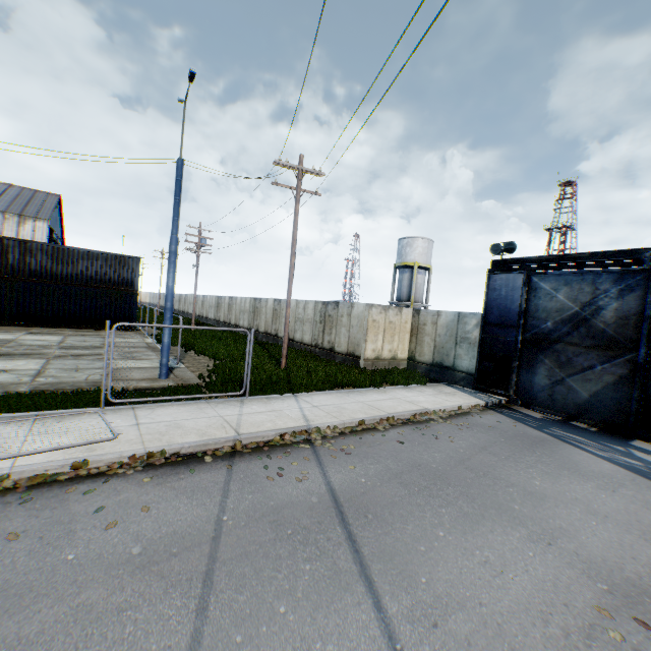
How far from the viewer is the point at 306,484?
19.4 feet

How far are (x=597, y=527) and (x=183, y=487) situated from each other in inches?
275

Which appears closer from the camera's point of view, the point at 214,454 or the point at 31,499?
the point at 31,499

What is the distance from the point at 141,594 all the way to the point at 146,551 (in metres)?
0.63

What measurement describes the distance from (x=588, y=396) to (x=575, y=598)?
1023 cm

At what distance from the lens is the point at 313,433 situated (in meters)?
8.30

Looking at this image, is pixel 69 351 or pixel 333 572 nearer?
pixel 333 572

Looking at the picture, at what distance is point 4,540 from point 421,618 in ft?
16.4

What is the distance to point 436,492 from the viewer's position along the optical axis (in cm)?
608

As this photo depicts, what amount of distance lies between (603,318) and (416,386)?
7259 mm

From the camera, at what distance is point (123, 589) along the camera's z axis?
3.47 m

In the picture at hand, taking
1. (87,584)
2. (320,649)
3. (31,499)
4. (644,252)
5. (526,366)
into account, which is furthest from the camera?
(526,366)

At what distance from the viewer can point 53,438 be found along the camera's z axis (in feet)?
20.6

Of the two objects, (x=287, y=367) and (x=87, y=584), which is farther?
(x=287, y=367)

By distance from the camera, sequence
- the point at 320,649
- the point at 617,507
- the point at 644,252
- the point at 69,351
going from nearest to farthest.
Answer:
the point at 320,649 → the point at 617,507 → the point at 644,252 → the point at 69,351

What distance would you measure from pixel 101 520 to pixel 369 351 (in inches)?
537

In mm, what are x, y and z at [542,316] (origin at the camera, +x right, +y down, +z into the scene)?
(8793, -350, 13180)

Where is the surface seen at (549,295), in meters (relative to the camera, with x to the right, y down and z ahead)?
(8.96, -1.20, 13.01)

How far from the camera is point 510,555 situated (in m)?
4.58

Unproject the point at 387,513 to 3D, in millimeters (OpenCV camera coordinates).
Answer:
(1001, 3052, 5293)

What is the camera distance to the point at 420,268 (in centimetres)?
3766

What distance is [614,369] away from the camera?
1127 cm

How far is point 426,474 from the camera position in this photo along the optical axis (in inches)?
267
